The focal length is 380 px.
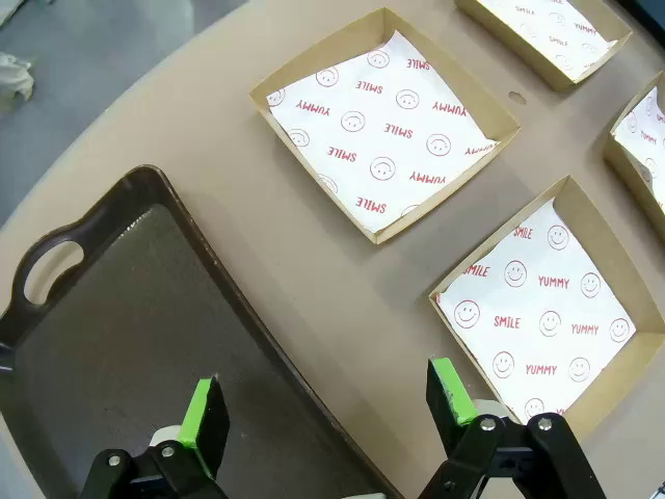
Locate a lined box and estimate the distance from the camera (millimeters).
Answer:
(547, 317), 230 millimeters

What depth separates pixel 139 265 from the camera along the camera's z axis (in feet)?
0.875

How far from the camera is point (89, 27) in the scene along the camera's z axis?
120.9 cm

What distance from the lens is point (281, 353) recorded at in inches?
9.23

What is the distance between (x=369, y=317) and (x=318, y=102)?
0.164 metres

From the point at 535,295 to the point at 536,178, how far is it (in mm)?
88

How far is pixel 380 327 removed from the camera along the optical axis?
24.5cm

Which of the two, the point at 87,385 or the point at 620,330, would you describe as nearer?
the point at 620,330

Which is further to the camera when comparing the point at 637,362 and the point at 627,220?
the point at 627,220

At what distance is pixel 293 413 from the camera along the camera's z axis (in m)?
0.236

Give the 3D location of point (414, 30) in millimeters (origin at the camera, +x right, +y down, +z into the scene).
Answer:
(67, -171, 245)

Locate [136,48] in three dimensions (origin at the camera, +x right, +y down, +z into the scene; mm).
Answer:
(-707, -779, 1135)

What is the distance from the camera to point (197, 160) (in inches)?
10.97

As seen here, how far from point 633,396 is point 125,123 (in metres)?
0.493

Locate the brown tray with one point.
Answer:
(113,333)

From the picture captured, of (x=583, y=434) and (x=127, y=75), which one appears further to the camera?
(x=127, y=75)

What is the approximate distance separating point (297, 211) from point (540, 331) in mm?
191

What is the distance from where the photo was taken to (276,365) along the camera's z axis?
9.58 inches

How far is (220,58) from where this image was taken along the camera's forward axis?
0.965ft
